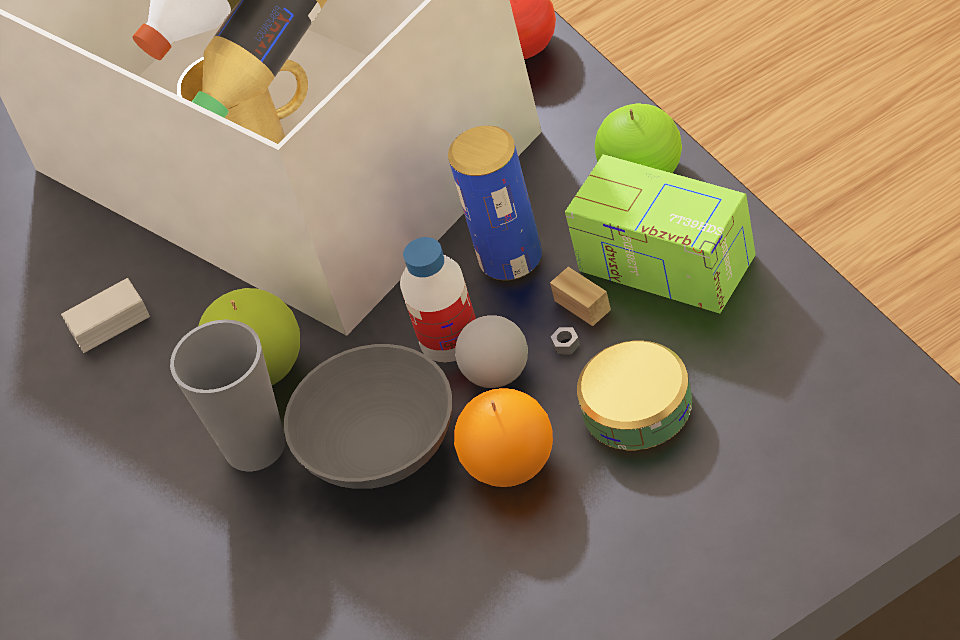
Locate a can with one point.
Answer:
(495, 202)

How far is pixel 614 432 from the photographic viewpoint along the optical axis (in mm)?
1784

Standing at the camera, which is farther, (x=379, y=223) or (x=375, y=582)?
(x=379, y=223)

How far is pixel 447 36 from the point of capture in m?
1.875

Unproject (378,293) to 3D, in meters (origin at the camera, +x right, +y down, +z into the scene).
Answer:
(-0.083, -0.022, 1.942)

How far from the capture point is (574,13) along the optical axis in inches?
135.32

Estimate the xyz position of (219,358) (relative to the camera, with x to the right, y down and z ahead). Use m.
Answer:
(-0.201, 0.030, 1.835)

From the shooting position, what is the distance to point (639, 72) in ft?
10.939

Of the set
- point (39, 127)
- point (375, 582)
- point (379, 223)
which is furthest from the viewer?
point (39, 127)

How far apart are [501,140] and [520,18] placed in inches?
9.24

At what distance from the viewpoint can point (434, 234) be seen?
197.1 centimetres

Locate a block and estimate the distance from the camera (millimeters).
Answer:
(580, 296), 1879 millimeters

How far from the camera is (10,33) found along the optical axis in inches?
76.51

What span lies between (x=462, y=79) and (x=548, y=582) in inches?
16.86

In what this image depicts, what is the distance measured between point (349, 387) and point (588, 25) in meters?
1.637

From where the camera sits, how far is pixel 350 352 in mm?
1860

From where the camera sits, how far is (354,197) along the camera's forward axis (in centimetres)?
186.4

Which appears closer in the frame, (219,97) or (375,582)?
(375,582)

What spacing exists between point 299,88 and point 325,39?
10.9 cm
